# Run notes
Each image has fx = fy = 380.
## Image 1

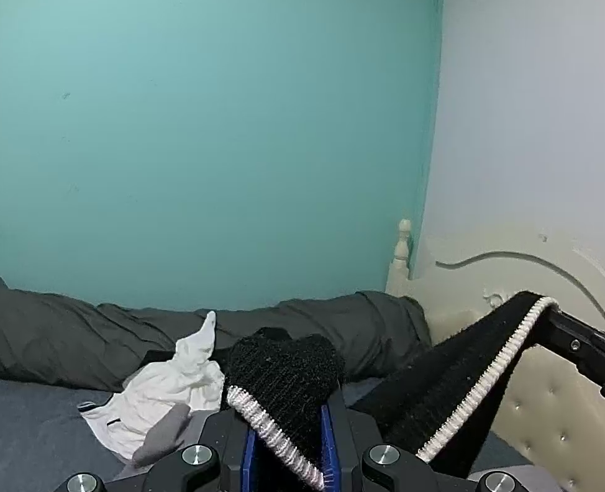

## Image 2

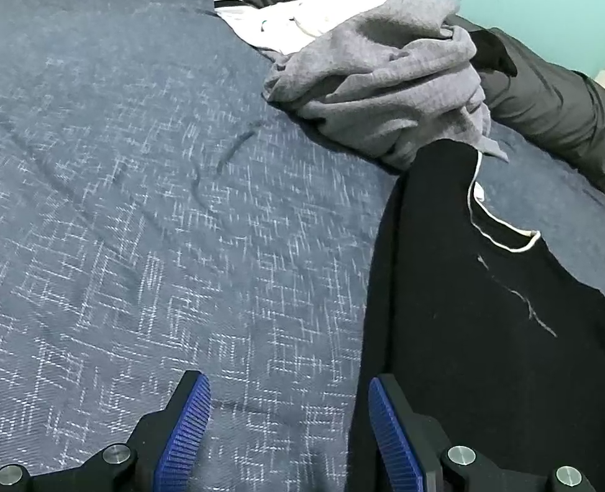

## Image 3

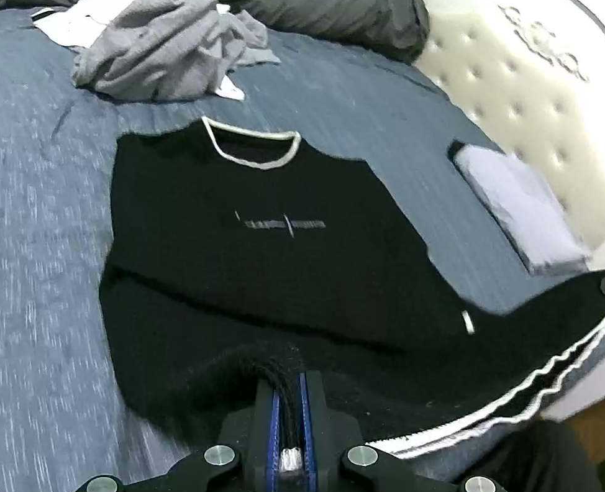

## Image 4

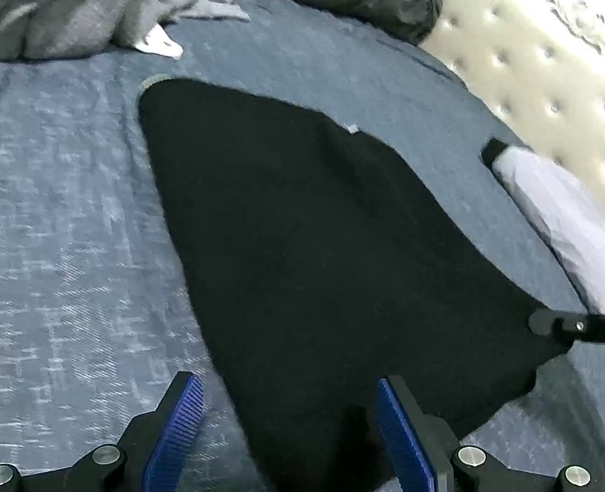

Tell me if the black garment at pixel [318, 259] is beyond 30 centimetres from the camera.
No
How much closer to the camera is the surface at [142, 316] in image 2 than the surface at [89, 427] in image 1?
63.9 centimetres
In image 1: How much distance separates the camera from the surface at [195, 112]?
124.8 centimetres
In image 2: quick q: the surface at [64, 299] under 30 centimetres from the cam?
Yes
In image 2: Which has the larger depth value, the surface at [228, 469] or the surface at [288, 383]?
The surface at [288, 383]
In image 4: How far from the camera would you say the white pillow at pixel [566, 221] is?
47.2 centimetres
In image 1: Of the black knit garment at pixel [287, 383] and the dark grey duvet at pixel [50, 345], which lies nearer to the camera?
The black knit garment
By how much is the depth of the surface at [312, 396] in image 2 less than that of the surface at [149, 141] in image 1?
102.4 centimetres
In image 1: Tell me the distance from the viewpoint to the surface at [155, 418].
83.4 centimetres
